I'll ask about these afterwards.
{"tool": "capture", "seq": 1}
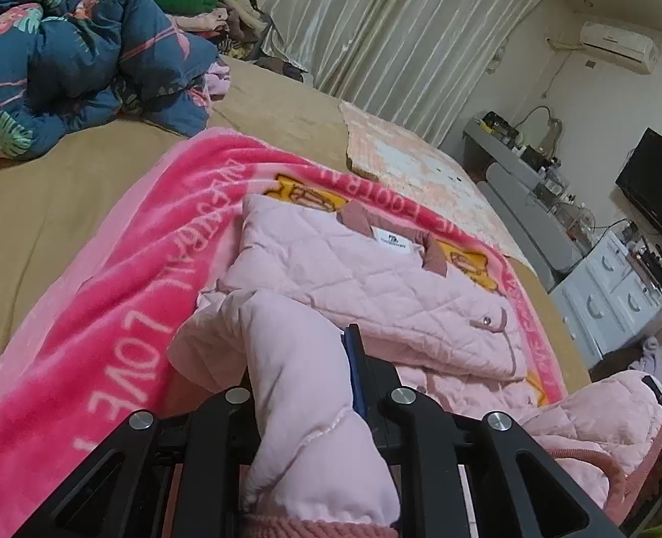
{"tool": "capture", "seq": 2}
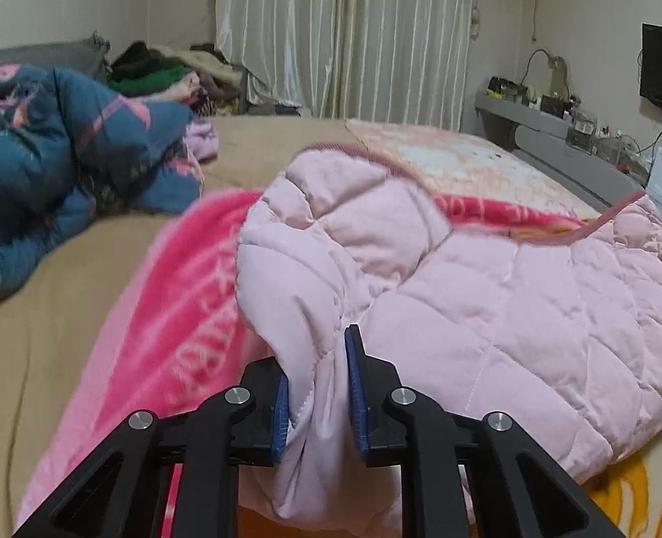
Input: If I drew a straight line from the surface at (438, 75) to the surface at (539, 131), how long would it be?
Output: 1.03 m.
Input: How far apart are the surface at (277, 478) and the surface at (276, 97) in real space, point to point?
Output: 2.66 m.
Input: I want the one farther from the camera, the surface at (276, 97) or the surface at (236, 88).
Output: The surface at (276, 97).
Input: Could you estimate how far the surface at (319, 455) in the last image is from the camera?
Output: 0.08 m.
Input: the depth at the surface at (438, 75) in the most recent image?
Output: 2.21 m.
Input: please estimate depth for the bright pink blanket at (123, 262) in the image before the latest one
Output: 0.31 m.
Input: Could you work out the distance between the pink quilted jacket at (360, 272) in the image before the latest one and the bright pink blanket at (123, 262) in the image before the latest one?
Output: 0.29 m.
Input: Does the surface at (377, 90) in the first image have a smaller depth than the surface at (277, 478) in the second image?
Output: No.
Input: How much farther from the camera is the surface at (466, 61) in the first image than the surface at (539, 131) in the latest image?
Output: 0.51 m.
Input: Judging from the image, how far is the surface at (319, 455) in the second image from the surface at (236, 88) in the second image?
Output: 2.36 m.
